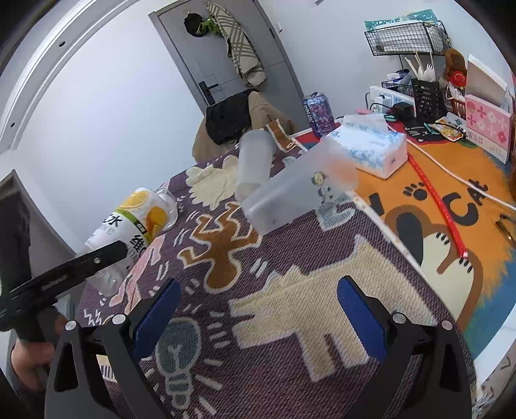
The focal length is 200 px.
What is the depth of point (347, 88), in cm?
90.1
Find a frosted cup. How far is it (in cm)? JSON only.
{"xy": [325, 172], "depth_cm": 23.3}
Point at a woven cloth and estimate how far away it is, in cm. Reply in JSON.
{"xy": [258, 339], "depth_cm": 17.5}
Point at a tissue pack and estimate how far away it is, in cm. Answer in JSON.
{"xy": [377, 150], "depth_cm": 24.8}
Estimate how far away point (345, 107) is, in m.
1.057
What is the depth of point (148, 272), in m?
0.337
